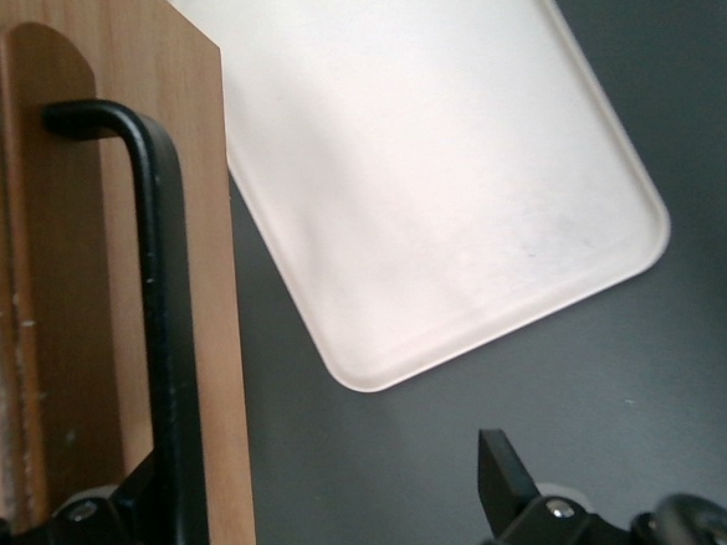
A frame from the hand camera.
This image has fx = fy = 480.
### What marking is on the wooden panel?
Light wood grain

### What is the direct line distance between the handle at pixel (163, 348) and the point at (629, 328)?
13.3 inches.

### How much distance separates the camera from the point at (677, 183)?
13.3 inches.

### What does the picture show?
A wooden panel with a black handle stands beside a white tray on a dark grey surface, with black gripper parts at the bottom edge.

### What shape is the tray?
It is rectangular with rounded corners.

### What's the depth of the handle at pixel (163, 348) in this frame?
4.5 inches.

